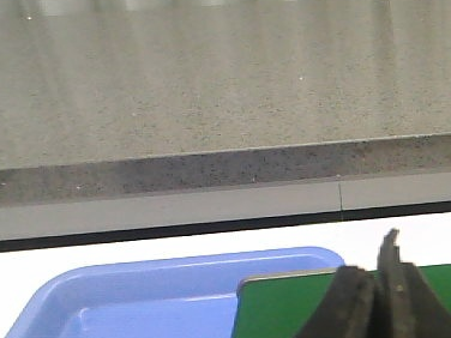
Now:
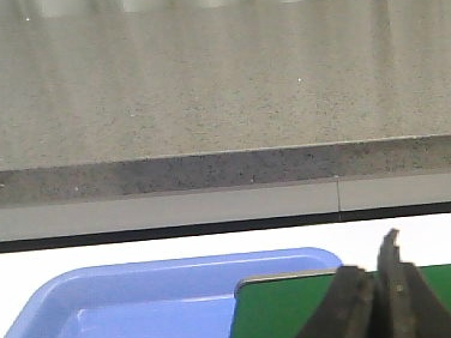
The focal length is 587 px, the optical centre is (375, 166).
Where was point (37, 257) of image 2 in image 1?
[39, 255]
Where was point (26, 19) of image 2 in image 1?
[28, 18]
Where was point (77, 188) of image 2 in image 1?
[78, 187]
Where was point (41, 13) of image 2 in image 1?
[43, 12]
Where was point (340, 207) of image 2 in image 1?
[341, 207]
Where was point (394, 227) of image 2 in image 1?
[394, 226]
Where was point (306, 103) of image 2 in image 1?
[308, 102]
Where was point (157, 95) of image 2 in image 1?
[159, 94]
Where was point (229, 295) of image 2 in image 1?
[231, 294]
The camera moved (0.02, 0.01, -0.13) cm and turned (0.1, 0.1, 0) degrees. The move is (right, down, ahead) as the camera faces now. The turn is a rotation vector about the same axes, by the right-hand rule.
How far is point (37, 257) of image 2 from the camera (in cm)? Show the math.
Match in image 1: (39, 255)
Lens distortion: small
Corrected for the turn = (39, 255) rotated by (-0.1, -0.1, 0) degrees = (38, 256)
Parallax in x = 38 - 37 = 1 px, too small to triangulate
Estimated depth ≈ 59.0 cm
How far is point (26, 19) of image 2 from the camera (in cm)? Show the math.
Match in image 1: (28, 18)
Lens distortion: too large to triangulate
Estimated depth ≈ 115.3 cm
